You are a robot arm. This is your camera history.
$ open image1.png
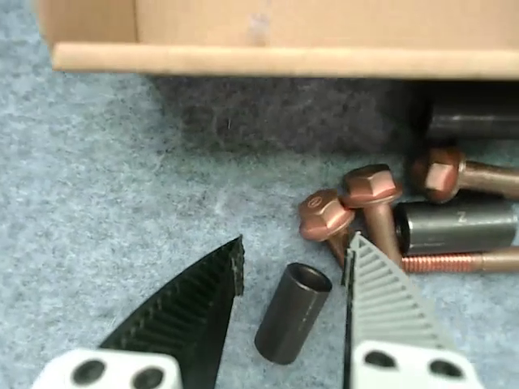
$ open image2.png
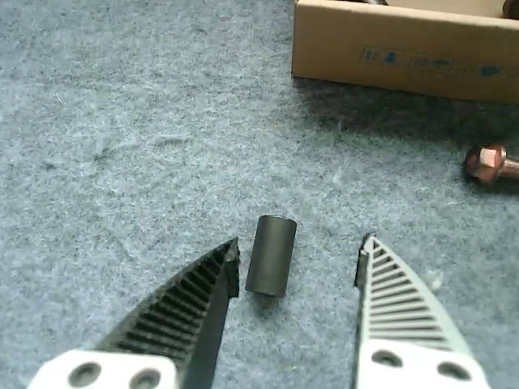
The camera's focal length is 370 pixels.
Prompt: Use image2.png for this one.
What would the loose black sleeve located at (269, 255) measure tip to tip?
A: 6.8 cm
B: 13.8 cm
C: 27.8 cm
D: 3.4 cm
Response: D

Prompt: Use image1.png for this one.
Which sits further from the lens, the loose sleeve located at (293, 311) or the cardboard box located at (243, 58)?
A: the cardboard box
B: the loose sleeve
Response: B

